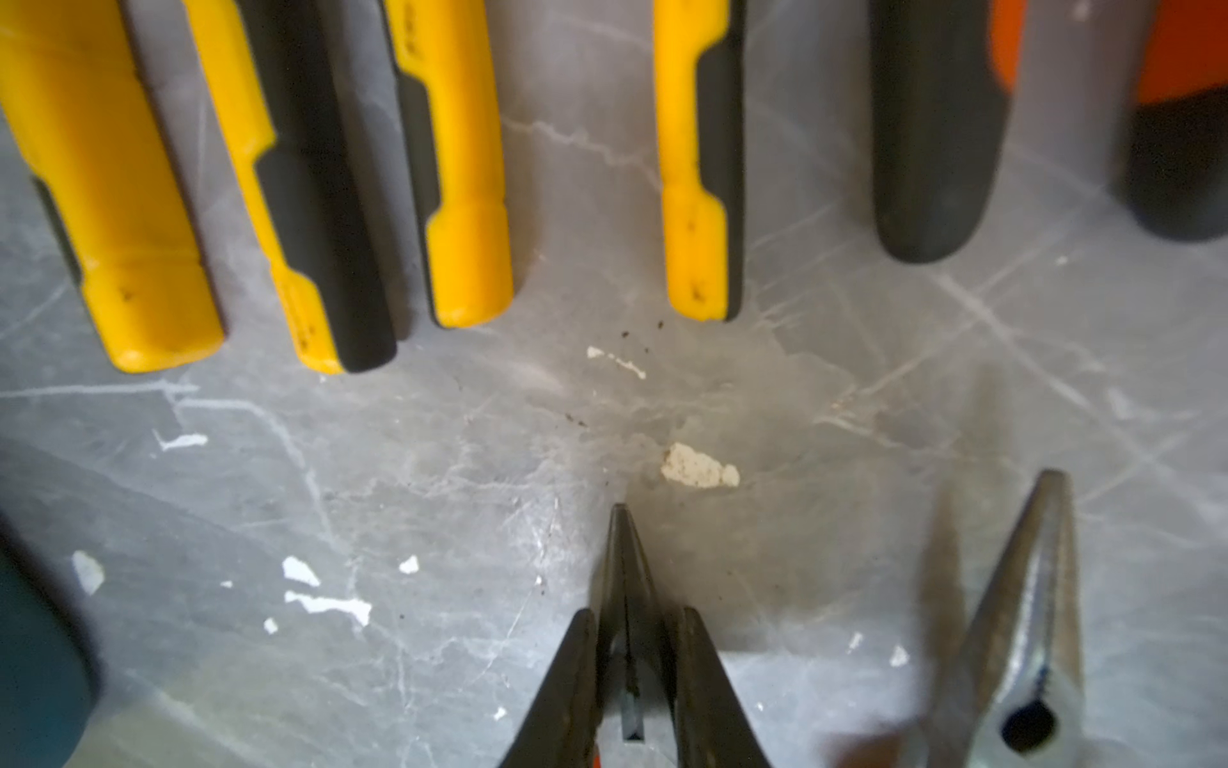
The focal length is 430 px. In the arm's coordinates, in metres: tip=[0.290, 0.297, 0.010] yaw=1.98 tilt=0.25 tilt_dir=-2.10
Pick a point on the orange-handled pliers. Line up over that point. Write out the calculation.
Orange-handled pliers: pixel (621, 552)
Going straight down, the gripper lands at: (629, 632)
Gap right in the picture ≈ -0.001 m
Gap up in the picture ≈ 0.021 m
Picture right, in the arm's axes = (cos(yaw), sin(yaw)) = (cos(1.98), sin(1.98)) = (-0.398, 0.917)
Picture up, in the arm's axes = (-sin(yaw), cos(yaw)) = (-0.917, -0.398)
Move = gap right × picture right + gap up × picture up = -0.001 × (-0.398, 0.917) + 0.021 × (-0.917, -0.398) = (-0.019, -0.009) m
Target = tip + move = (0.290, 0.297) + (-0.019, -0.009) = (0.271, 0.288) m
Length of the move = √((-0.019)² + (-0.009)²) = 0.021 m
Already lined up (within 0.02 m)? 0.021 ≥ 0.02, so no
